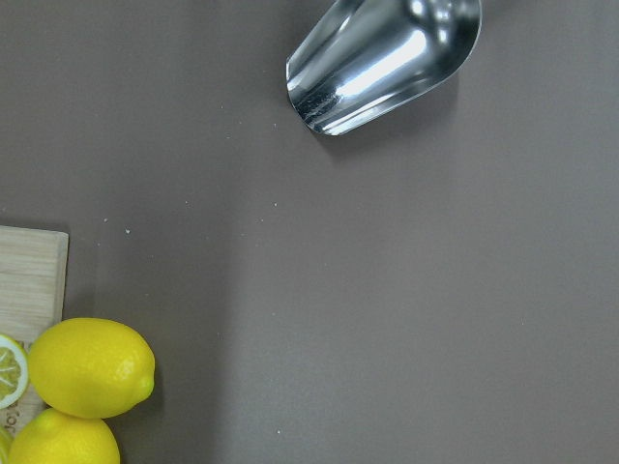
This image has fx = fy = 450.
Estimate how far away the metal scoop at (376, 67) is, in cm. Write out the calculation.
Real size: about 12.6 cm
Endpoints: (286, 67), (458, 67)
Size in pixels = 458 - 286 = 172 px
Depth = focal length * real size / size in pixels = 450 * 12.6 / 172 = 33.0 cm
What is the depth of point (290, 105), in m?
0.356
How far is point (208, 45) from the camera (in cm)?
35.5
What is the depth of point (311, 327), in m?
0.357
